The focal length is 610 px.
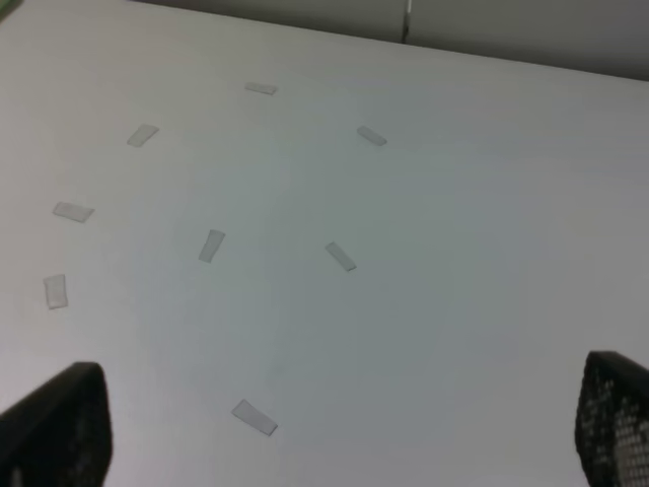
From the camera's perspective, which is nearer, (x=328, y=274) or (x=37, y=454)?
(x=37, y=454)

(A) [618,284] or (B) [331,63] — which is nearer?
(A) [618,284]

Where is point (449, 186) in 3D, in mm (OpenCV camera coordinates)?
(105, -51, 503)

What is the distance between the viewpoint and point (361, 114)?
56.6 cm

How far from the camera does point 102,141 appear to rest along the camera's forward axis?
540 millimetres

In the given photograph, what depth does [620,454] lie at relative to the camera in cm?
10.7

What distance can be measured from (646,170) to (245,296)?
349 millimetres

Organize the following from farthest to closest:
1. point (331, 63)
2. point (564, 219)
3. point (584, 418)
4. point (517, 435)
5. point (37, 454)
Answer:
point (331, 63), point (564, 219), point (517, 435), point (584, 418), point (37, 454)

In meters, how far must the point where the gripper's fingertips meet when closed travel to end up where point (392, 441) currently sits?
0.256

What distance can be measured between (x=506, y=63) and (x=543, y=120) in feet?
0.308

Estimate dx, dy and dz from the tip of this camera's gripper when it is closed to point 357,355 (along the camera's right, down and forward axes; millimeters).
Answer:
(18, 39, 278)

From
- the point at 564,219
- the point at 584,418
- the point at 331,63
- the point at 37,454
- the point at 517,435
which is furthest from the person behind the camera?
the point at 331,63

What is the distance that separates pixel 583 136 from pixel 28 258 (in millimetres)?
466

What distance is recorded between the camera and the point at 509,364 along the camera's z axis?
394mm

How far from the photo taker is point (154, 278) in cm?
43.9

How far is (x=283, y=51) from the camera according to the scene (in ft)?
2.088

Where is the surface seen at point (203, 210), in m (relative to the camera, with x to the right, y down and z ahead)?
(-0.094, -0.030, 0.484)

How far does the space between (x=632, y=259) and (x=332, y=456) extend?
26.6 centimetres

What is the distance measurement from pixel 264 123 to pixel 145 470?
321 mm

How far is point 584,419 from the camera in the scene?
12.3 centimetres

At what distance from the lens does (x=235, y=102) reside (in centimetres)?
57.8

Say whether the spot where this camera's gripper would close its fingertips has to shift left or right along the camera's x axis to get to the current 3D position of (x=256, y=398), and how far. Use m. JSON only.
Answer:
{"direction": "left", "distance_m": 0.046}

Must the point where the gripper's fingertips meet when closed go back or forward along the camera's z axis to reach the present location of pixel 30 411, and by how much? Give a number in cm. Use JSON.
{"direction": "back", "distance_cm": 2.5}

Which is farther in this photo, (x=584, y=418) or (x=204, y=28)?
(x=204, y=28)

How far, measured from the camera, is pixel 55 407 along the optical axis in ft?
0.318

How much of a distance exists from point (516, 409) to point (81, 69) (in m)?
0.511

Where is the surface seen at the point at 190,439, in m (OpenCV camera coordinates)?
(-0.078, 0.112, 0.360)
